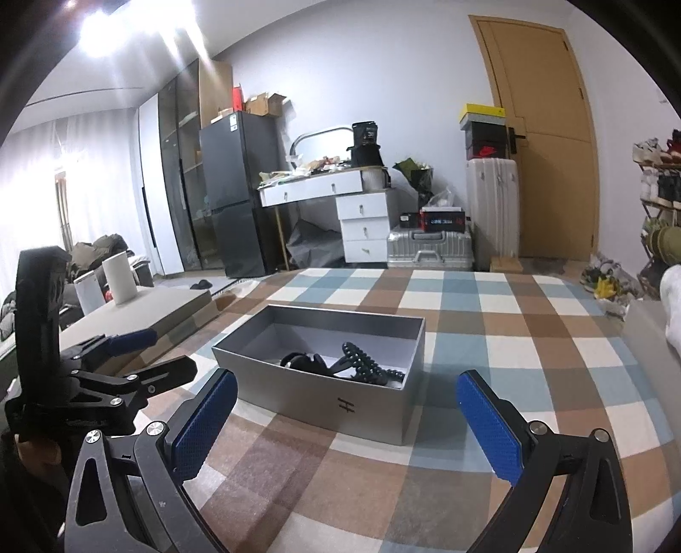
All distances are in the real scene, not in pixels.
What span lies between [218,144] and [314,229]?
3.703 ft

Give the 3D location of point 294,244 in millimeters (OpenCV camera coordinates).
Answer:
(-426, -401, 2014)

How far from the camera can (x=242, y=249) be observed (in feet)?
6.769

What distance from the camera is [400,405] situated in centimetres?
15.9

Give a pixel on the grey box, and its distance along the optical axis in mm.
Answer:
(340, 408), 183 mm

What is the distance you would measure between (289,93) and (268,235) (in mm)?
1357

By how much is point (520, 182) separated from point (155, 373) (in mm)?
2179

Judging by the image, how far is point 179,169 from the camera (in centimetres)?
201.7

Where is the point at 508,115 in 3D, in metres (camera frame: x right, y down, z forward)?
(1.193, -1.342, 1.336)

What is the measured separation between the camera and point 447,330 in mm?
319

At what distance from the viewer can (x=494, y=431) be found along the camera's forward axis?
2.73 inches

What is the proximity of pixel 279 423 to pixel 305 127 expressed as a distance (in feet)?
7.652

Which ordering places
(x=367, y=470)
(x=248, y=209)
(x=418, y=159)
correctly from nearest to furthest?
1. (x=367, y=470)
2. (x=418, y=159)
3. (x=248, y=209)

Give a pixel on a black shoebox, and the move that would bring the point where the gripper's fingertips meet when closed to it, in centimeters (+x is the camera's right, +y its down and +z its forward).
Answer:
(486, 146), offset (83.8, -93.7, 111.5)

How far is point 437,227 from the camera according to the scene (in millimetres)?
1299

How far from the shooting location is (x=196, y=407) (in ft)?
0.240

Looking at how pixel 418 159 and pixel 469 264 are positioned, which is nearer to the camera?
pixel 469 264

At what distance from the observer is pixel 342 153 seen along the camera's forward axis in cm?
186.0

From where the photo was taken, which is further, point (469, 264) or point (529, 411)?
point (469, 264)
